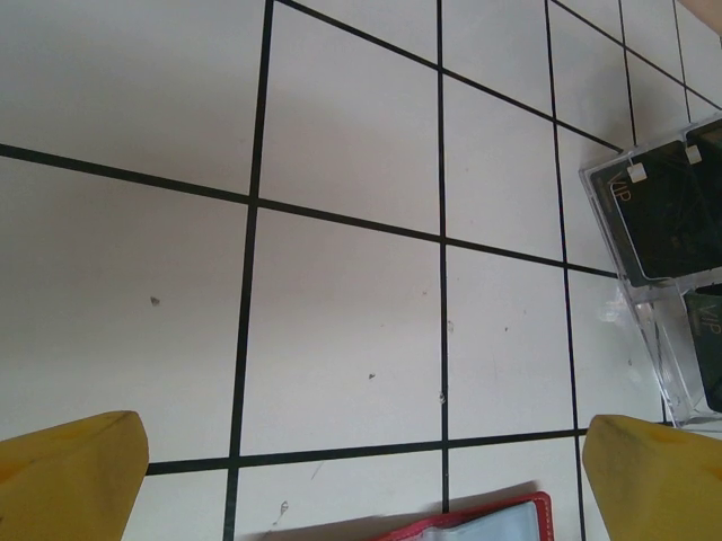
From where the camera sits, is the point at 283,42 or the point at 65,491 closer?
the point at 65,491

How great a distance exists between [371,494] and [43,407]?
0.125m

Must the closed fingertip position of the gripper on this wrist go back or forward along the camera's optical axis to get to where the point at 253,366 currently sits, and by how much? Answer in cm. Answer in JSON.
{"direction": "forward", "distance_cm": 7.7}

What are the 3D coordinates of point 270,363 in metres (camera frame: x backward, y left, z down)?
(-0.174, 0.035, 0.035)

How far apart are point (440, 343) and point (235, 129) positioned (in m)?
0.135

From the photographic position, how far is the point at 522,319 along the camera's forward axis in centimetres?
25.1

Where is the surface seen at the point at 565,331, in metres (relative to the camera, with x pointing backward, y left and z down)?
(-0.268, -0.125, 0.035)

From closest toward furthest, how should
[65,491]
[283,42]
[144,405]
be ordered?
[65,491] < [144,405] < [283,42]

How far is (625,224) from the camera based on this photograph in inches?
11.73

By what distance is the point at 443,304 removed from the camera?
0.732 feet

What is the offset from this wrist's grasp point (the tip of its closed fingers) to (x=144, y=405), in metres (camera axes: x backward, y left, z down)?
(-0.056, 0.074, 0.011)

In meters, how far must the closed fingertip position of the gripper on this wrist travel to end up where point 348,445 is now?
0.099

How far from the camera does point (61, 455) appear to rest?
70 mm

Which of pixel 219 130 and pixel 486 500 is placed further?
pixel 486 500

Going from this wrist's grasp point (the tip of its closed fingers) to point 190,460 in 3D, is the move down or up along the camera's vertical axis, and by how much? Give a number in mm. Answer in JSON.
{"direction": "down", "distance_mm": 31}

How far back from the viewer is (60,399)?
138 mm

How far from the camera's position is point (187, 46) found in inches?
7.01

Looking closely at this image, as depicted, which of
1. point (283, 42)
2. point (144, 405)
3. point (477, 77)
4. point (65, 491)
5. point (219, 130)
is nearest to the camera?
point (65, 491)

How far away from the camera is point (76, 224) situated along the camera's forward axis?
5.84 inches

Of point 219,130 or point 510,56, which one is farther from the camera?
point 510,56

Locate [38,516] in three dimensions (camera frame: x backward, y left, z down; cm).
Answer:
(-6.4, 4.6, 3.5)

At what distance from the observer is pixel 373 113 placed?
0.221 meters

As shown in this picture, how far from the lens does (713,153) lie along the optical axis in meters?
0.263

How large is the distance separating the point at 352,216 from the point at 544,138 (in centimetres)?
16.2

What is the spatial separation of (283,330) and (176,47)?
12.0cm

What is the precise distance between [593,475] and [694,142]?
0.869 ft

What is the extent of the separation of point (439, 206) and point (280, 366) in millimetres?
117
